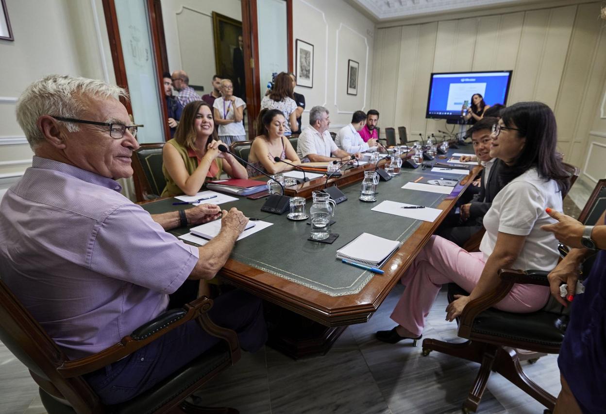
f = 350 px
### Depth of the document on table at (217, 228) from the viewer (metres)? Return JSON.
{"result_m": 1.205}

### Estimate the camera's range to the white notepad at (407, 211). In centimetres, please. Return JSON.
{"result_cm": 140.5}

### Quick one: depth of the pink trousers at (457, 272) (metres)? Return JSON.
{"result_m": 1.262}

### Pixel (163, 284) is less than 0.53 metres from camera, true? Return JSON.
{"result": false}

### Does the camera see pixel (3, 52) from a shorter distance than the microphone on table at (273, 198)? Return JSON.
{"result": false}

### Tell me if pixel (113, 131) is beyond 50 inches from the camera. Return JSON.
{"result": false}

